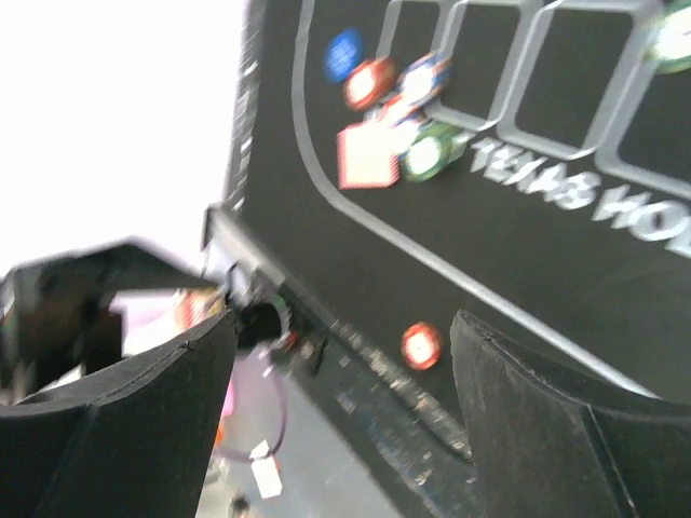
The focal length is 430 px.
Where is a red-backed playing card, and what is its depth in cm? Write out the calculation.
Location: (368, 162)
Edge pixels: (366, 122), (369, 188)
Span in pixels = √((369 - 366)² + (188 - 122)²) = 66 px
True span ≈ 6.9 cm
Depth = focal length · true span / span in pixels = 430 · 6.9 / 66 = 45.0 cm
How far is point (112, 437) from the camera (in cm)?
7.1
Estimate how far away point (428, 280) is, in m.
0.406
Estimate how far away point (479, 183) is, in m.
0.350
